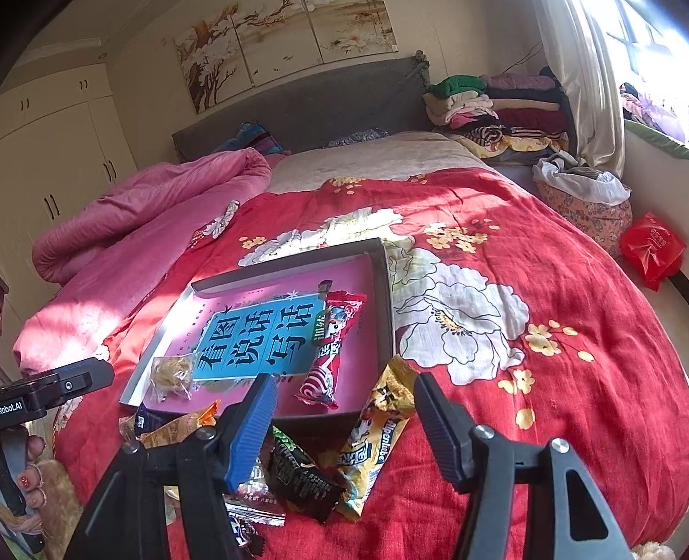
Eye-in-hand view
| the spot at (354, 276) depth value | 12.7 inches |
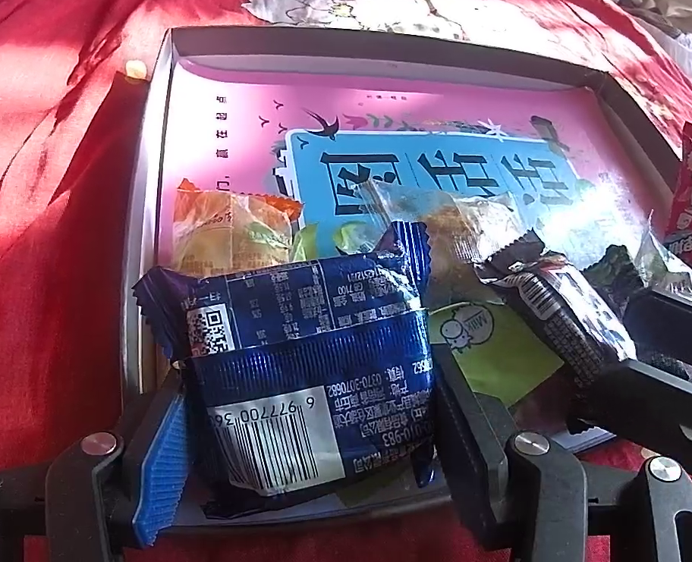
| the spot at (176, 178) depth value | 7.3 inches |
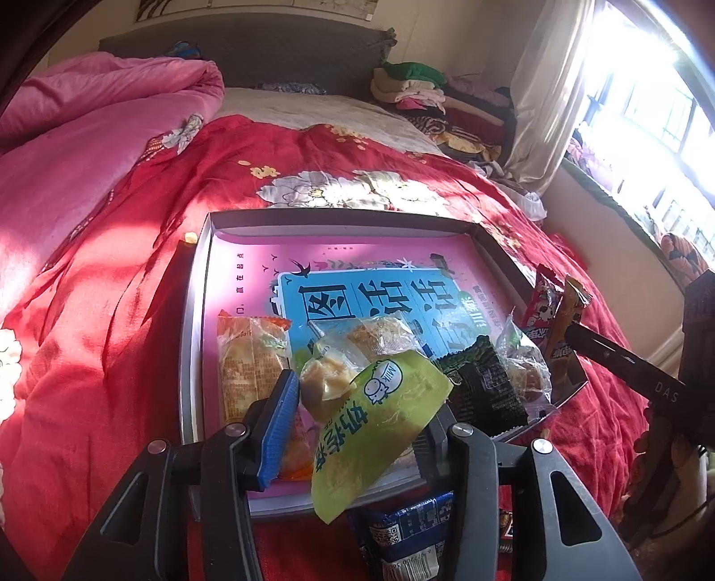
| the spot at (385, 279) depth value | 9.4 inches |
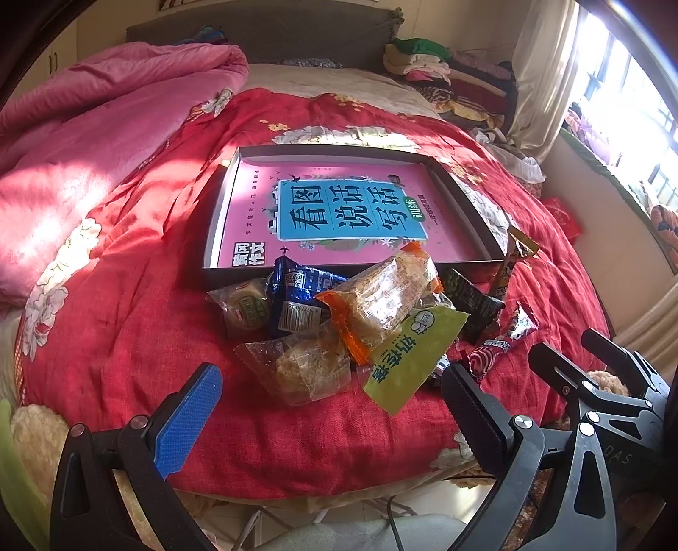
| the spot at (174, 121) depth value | 14.5 inches |
